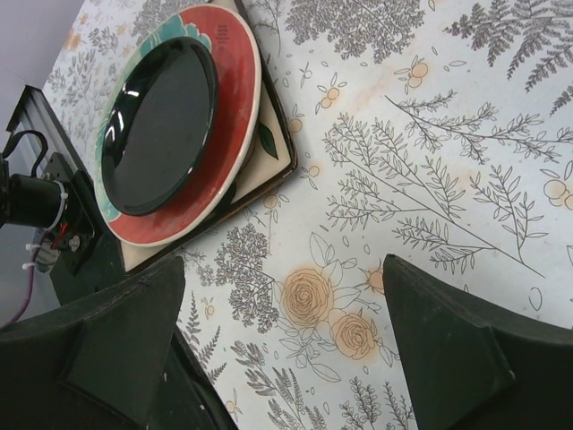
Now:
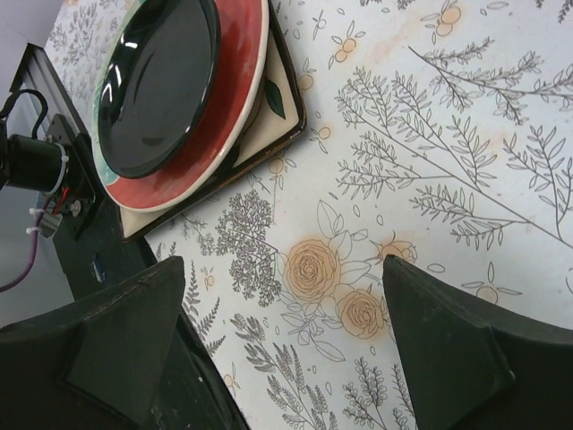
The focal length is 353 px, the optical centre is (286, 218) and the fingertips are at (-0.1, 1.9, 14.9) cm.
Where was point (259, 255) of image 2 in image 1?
[256, 285]
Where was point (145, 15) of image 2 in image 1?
[146, 67]
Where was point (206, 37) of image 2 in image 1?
[204, 86]
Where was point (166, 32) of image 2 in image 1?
[167, 82]
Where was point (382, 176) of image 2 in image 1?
[367, 210]
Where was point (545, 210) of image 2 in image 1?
[508, 237]
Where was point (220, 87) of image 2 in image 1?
[217, 131]
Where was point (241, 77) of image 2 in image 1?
[237, 121]
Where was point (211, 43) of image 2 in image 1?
[210, 91]
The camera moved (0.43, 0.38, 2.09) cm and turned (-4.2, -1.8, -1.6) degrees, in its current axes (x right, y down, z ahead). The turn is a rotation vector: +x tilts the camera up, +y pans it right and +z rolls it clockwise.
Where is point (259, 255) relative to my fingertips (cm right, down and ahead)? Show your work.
Same point in image 1: (256, 285)
Lens distortion: small
With the camera's turn undone = (256, 285) rotated by (4.2, 1.8, 1.6) degrees = (266, 258)
Parallax in x = 266 - 259 = 7 px, too small to triangulate
Depth by eye ~ 24.7 cm
Right of the camera = (x - centre x) * depth / focal length = (259 - 286) * 24.7 / 353 = -1.9 cm
Down from the camera = (y - centre y) * depth / focal length = (255 - 218) * 24.7 / 353 = 2.6 cm
Offset = (right, down, depth) - fingertips = (-1.9, 2.6, 24.7) - (-0.1, 1.9, 14.9) = (-1.8, 0.7, 9.8) cm
Between the fingers? no
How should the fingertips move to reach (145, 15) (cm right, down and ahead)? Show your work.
Same point in image 1: (146, 67)
Lens distortion: small
With the camera's turn undone = (146, 67) rotated by (4.2, 1.8, 1.6) degrees = (159, 34)
Parallax in y = 34 - 15 = 19 px
Pixels from centre = 34 - 218 = -184 px
Depth = (focal length * move down - pixels from centre * move ahead) / parallax = (353 * 0.38 - (-184) * 2.09) / 19 = (134.14 - (-384.56)) / 19 = 518.7 / 19 = 27.3 cm
Right of the camera ~ -11.1 cm
Down from the camera ~ -15.9 cm
Offset = (right, down, depth) - fingertips = (-11.1, -15.9, 27.3) - (-0.1, 1.9, 14.9) = (-11.0, -17.8, 12.4) cm
Between the fingers? no
